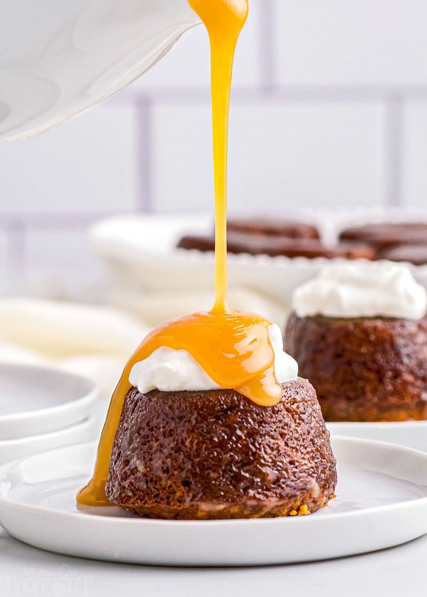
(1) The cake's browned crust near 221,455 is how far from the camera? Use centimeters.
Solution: roughly 45.7 cm
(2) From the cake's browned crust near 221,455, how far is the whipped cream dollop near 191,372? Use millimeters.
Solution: roughly 29 mm
